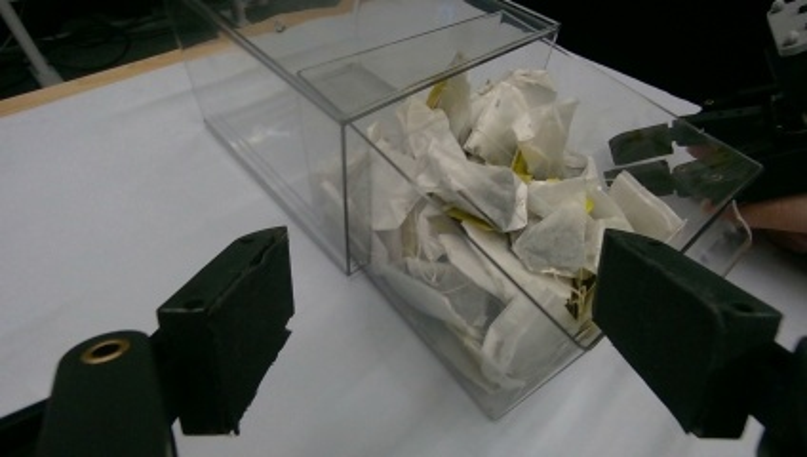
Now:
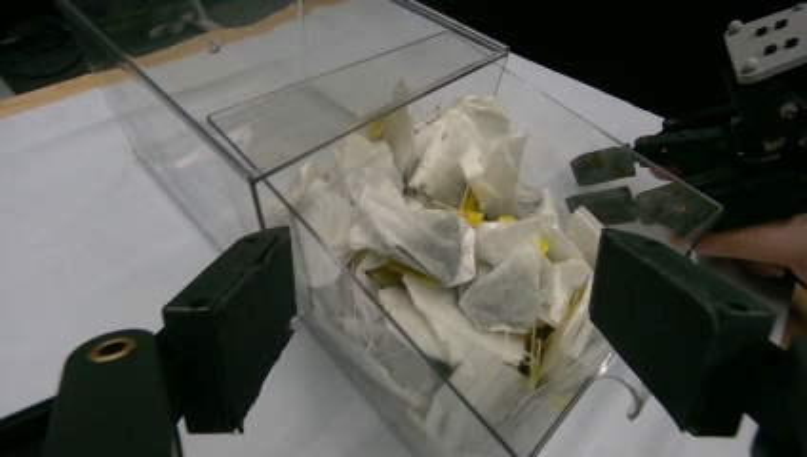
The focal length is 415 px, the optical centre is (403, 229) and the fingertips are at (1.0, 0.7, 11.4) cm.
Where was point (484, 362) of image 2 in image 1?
[535, 298]
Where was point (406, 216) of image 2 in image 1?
[468, 166]
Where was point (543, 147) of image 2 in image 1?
[585, 125]
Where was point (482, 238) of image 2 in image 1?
[533, 193]
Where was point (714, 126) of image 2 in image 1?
[753, 105]
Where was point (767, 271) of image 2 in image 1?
[801, 245]
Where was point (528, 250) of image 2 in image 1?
[575, 206]
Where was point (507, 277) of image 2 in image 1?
[556, 226]
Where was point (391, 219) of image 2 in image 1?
[454, 168]
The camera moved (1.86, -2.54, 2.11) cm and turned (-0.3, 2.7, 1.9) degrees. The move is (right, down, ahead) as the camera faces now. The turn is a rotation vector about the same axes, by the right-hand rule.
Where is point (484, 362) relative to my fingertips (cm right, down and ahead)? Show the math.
Same point in image 1: (535, 298)
Lens distortion: small
Corrected for the turn = (535, 298) rotated by (0.3, -2.7, -1.9) degrees = (516, 291)
Parallax in y = 291 - 362 = -71 px
Pixels from centre = 291 - 229 = 62 px
Depth = (focal length * move down - pixels from centre * move ahead) / parallax = (415 * (-2.54) - 62 * 2.11) / (-71) = (-1054.1 - 130.82) / (-71) = -1184.92 / (-71) = 16.7 cm
Right of the camera = (x - centre x) * depth / focal length = (484 - 403) * 16.7 / 415 = 3.3 cm
Down from the camera = (y - centre y) * depth / focal length = (362 - 229) * 16.7 / 415 = 5.4 cm
Offset = (right, down, depth) - fingertips = (3.3, 5.4, 16.7) - (1.0, 0.7, 11.4) = (2.3, 4.7, 5.3) cm
Between the fingers? no
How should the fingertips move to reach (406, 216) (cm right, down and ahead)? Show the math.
Same point in image 1: (468, 166)
Lens distortion: small
Corrected for the turn = (468, 166) rotated by (0.3, -2.7, -1.9) degrees = (446, 162)
Parallax in y = 162 - 216 = -54 px
Pixels from centre = 162 - 229 = -67 px
Depth = (focal length * move down - pixels from centre * move ahead) / parallax = (415 * (-2.54) - (-67) * 2.11) / (-54) = (-1054.1 - (-141.37)) / (-54) = -912.73 / (-54) = 16.9 cm
Right of the camera = (x - centre x) * depth / focal length = (406 - 403) * 16.9 / 415 = 0.1 cm
Down from the camera = (y - centre y) * depth / focal length = (216 - 229) * 16.9 / 415 = -0.5 cm
Offset = (right, down, depth) - fingertips = (0.1, -0.5, 16.9) - (1.0, 0.7, 11.4) = (-0.9, -1.2, 5.5) cm
Between the fingers? no
